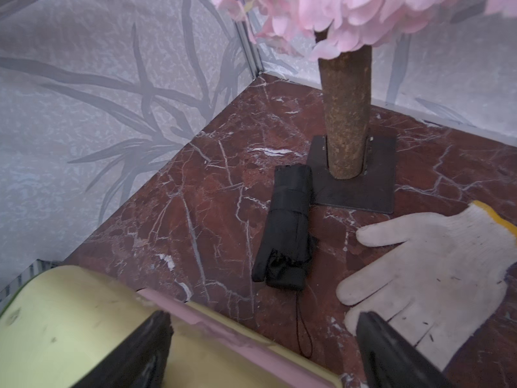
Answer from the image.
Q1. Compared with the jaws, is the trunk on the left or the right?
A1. Right.

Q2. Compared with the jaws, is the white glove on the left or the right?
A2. Right.

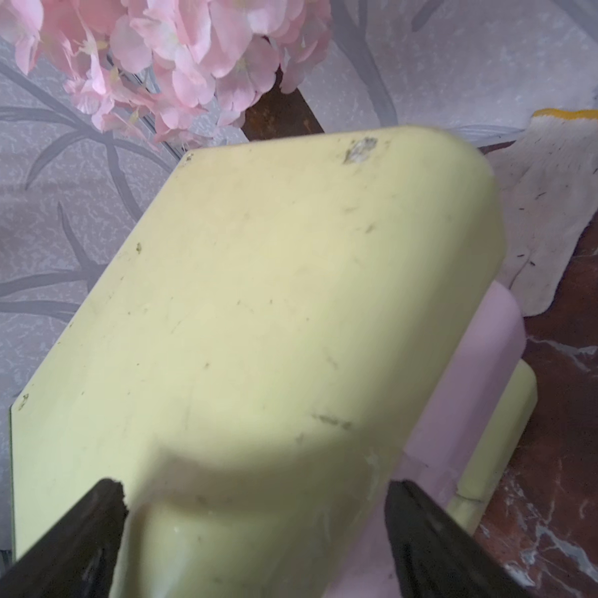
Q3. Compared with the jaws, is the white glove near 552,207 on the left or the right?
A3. Right.

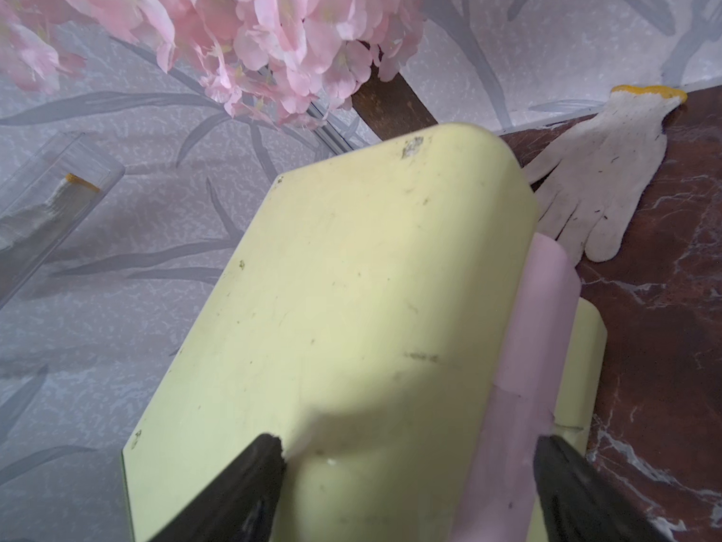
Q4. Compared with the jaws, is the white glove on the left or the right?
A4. Right.

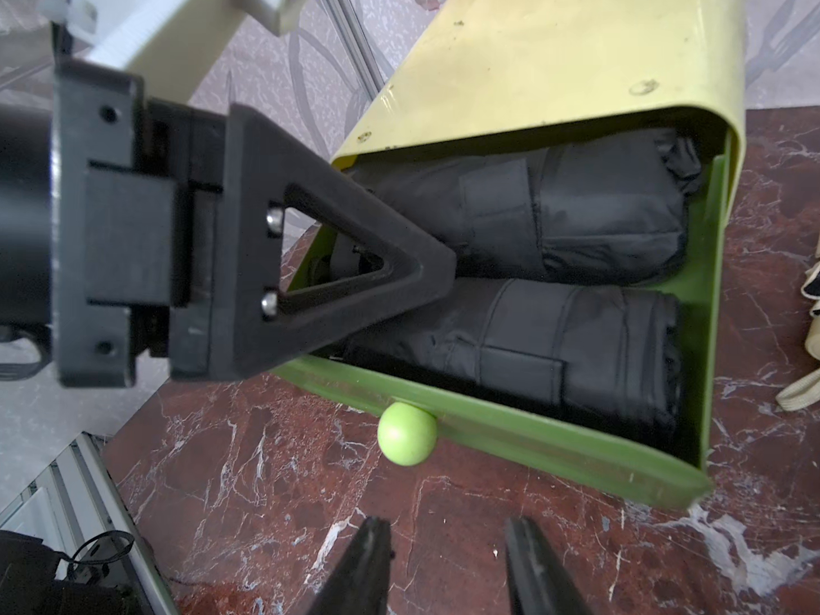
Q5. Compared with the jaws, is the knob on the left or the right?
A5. Left.

